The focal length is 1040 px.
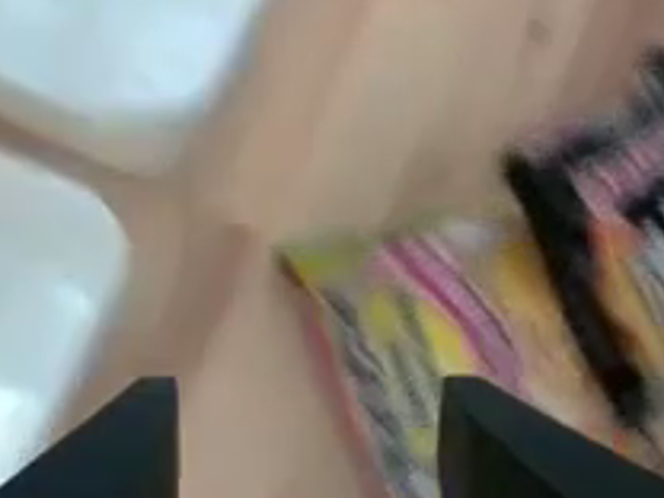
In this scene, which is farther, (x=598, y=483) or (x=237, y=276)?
(x=237, y=276)

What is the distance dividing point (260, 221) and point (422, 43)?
120 mm

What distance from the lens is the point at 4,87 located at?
1.240 feet

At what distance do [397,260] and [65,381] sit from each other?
138 millimetres

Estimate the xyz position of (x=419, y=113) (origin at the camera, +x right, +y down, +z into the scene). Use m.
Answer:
(0.038, -0.061, 0.475)

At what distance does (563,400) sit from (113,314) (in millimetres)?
179

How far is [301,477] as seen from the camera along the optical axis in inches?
16.08

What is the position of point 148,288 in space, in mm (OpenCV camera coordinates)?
(-77, 16, 421)

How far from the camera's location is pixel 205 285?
427 millimetres

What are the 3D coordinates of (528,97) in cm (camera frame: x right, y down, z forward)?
(8.8, -7.0, 48.8)

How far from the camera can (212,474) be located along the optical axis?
1.319 feet

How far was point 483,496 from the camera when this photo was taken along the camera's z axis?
3.71 inches

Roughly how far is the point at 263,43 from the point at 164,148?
0.09 meters

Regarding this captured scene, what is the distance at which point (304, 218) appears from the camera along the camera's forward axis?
446 millimetres

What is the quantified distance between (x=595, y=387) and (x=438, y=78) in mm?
158

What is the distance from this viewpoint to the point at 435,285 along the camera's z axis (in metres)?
0.41

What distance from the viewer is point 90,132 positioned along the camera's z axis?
0.39 metres

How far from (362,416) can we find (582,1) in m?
0.24

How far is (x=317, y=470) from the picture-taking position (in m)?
0.41
